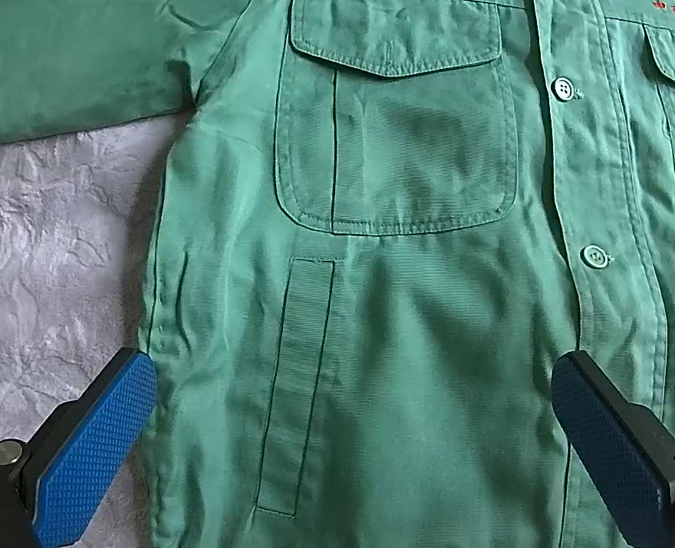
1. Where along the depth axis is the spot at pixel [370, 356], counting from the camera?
220 mm
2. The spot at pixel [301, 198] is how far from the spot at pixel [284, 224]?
18 mm
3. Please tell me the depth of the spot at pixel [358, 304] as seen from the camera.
228 mm
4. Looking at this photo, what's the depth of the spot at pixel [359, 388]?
216 mm
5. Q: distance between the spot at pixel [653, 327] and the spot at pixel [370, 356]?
146 mm
